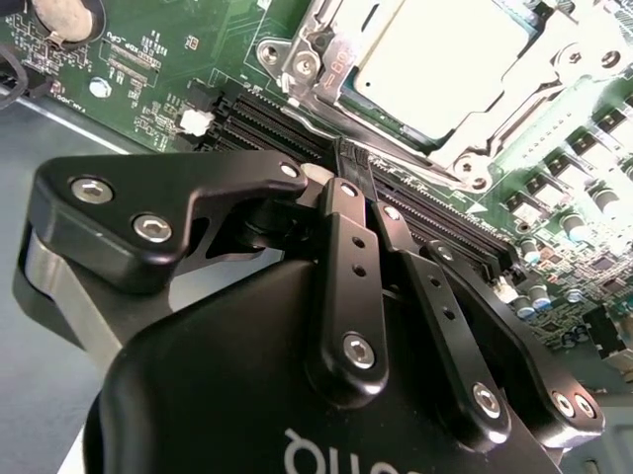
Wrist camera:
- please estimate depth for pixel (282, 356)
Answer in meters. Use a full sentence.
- The camera sees pixel (282, 356) at a depth of 0.070 meters.
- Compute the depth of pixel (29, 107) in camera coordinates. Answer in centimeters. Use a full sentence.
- Pixel (29, 107) is at a depth of 15.2 centimeters.
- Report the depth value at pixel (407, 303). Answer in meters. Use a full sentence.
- From where the picture was taken, pixel (407, 303) is about 0.100 meters away.
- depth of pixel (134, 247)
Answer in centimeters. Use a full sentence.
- Pixel (134, 247) is at a depth of 7.0 centimeters.
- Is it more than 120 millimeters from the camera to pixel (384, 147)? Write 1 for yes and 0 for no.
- 1
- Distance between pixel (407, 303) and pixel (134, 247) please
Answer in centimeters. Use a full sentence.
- The distance of pixel (407, 303) from pixel (134, 247) is about 6.5 centimeters.
